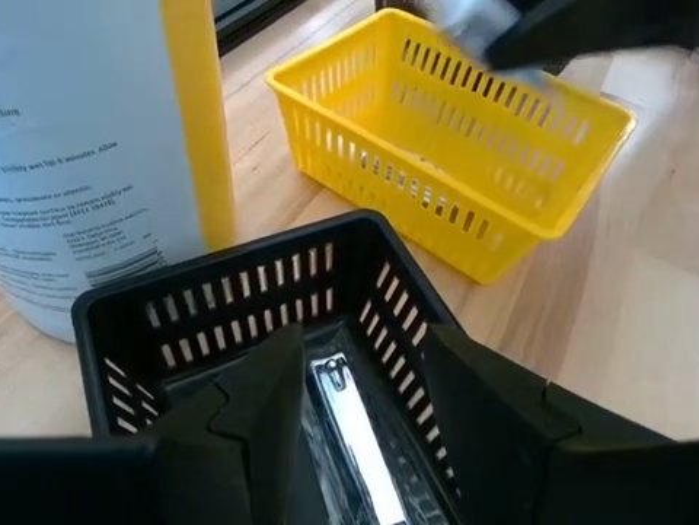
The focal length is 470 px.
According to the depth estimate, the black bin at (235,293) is 17 centimetres from the camera.
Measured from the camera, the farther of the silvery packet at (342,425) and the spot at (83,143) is the silvery packet at (342,425).
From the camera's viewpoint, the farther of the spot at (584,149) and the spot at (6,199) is the spot at (584,149).
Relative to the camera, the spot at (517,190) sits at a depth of 28 centimetres.
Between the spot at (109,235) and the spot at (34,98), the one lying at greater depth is the spot at (109,235).
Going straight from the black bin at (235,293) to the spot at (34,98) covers 9 centimetres.
